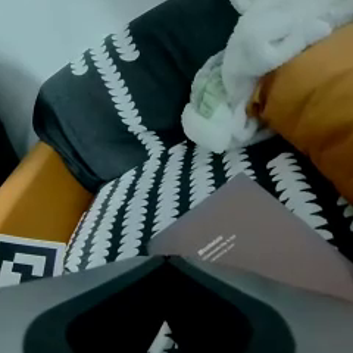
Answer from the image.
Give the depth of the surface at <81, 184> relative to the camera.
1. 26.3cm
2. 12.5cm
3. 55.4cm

3.

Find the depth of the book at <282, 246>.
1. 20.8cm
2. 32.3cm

1.

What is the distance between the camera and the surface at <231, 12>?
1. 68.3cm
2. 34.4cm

2.

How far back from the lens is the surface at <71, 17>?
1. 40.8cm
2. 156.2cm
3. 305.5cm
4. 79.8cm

1.

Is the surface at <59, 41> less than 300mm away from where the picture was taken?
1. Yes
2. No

2.

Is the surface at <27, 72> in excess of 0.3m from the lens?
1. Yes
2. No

1.

